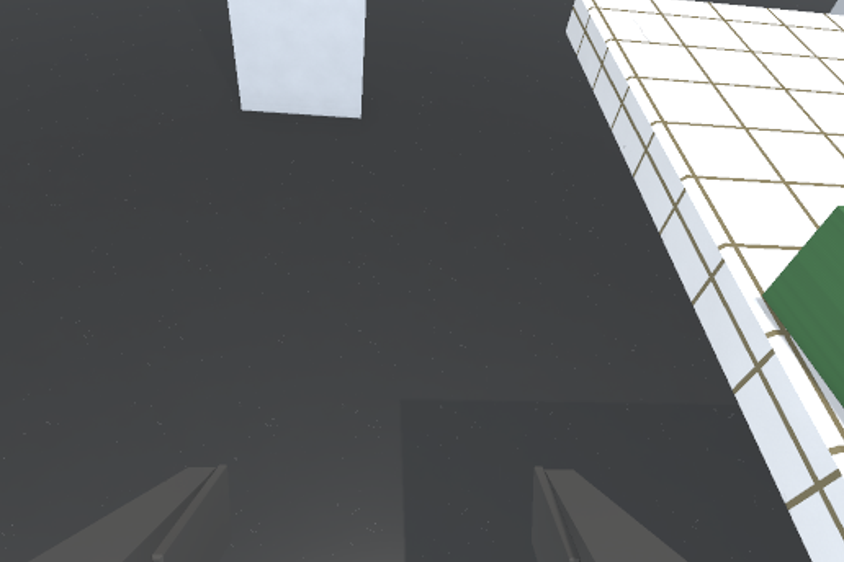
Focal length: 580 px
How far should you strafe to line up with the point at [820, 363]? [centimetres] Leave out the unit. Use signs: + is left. -13.2
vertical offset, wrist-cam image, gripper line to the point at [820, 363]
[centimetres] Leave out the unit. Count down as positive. -1.3
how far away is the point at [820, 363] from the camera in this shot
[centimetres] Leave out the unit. 18.2
